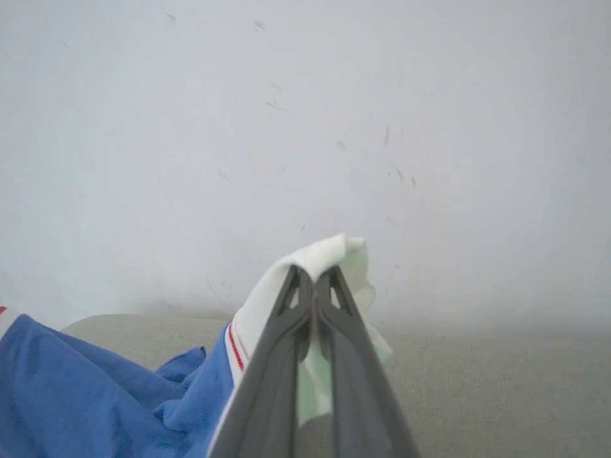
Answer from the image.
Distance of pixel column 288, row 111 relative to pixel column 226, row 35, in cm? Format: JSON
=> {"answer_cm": 12.2}
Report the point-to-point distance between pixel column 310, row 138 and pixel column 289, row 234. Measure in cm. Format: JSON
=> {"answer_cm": 17.0}
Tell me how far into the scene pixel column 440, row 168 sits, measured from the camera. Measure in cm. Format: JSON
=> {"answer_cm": 41.1}
